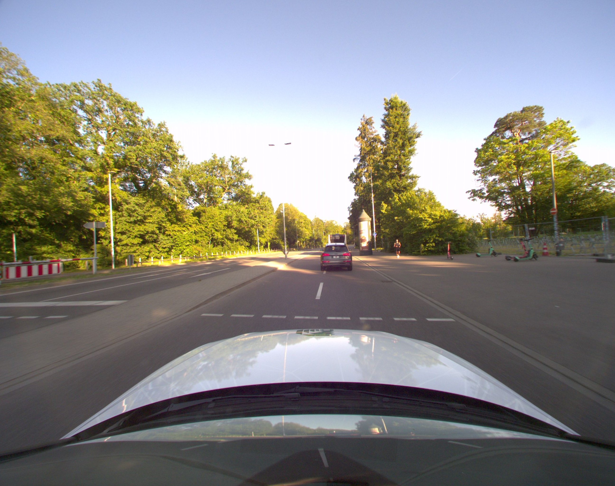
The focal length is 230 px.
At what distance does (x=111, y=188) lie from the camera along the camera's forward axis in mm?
24748

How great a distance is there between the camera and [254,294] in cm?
729

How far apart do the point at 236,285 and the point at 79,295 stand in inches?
226

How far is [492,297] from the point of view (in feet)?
19.9

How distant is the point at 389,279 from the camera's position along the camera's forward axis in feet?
33.9

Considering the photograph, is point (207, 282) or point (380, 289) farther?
point (207, 282)

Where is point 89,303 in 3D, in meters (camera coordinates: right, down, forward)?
(-6.80, 1.85, 7.03)

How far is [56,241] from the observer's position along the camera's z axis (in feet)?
70.9

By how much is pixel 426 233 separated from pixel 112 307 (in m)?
21.5

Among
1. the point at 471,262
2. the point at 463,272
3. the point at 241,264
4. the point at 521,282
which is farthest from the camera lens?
the point at 241,264

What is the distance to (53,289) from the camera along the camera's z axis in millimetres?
10416

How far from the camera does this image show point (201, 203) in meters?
53.6

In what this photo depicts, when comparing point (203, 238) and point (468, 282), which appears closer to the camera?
point (468, 282)

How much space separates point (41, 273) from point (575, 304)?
2005cm

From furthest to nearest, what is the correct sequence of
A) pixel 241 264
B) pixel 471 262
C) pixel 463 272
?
pixel 241 264, pixel 471 262, pixel 463 272

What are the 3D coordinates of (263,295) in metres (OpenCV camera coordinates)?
(-1.52, 1.68, 7.29)

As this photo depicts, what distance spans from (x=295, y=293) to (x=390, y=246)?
24.1 meters

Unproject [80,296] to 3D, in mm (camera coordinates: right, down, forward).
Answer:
(-8251, 1929, 8219)

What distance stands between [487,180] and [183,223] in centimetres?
5106

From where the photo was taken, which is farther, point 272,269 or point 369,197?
point 369,197

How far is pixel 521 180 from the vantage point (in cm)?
3768

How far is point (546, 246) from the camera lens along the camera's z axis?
13699mm

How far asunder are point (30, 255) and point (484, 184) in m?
59.3
